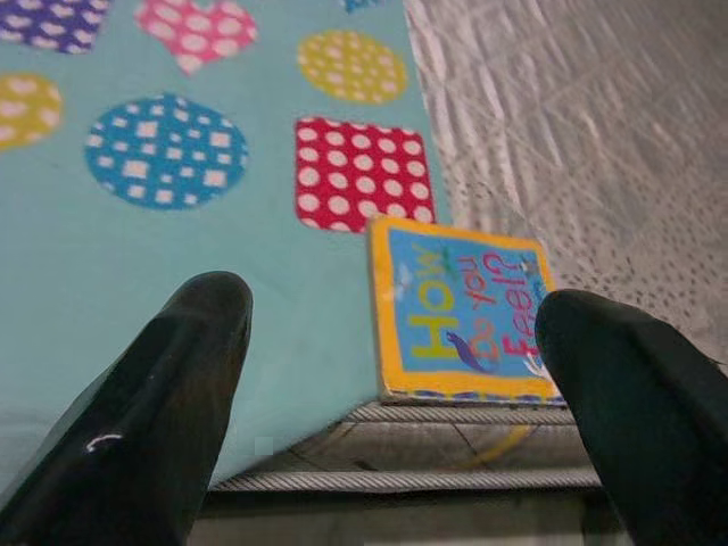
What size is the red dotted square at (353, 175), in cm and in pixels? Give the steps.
Physical size ≈ 13.7 cm
Edge pixels: (296, 175), (428, 175)
Size in pixels = 428 − 296 = 132 px
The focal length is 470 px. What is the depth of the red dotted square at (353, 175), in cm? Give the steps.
Depth = focal length × physical size ÷ size in pixels = 470 × 13.7 ÷ 132 = 48.8 cm
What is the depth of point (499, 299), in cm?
41.9
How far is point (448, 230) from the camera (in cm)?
44.5
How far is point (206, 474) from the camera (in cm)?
8.1
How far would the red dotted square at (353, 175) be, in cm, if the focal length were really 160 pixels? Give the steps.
Depth = focal length × physical size ÷ size in pixels = 160 × 13.7 ÷ 132 = 16.6 cm
